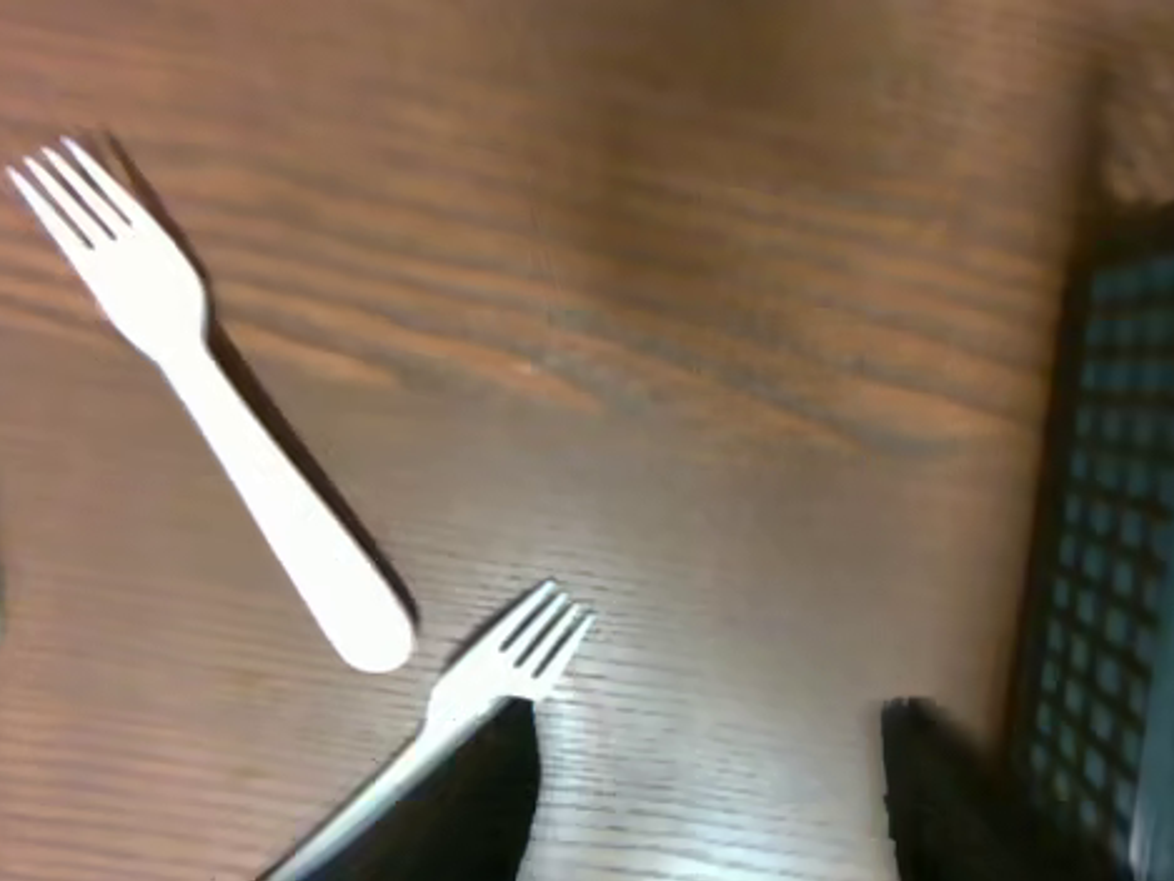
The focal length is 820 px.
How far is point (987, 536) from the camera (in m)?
0.249
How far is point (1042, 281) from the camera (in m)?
0.243
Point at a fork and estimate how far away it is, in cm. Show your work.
Location: (131, 264)
Endpoints: (50, 149), (405, 661)
Size in the image = sqrt((405 - 50)**2 + (661 - 149)**2) = 623 px
Actual size ~ 16.9 cm
Depth = focal length * actual size / size in the image = 820 * 16.9 / 623 = 22.2 cm
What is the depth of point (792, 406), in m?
0.240
